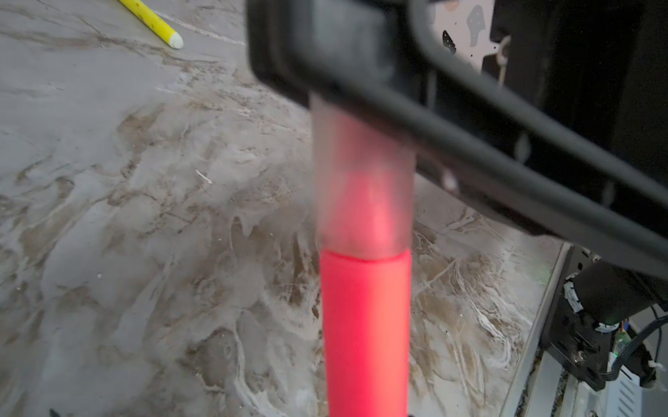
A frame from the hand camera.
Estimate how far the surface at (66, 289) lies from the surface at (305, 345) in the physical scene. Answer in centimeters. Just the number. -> 14.7
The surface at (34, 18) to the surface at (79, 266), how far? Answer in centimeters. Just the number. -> 27.5
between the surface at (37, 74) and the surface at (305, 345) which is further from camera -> surface at (37, 74)
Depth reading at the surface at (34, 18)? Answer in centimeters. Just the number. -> 37.6
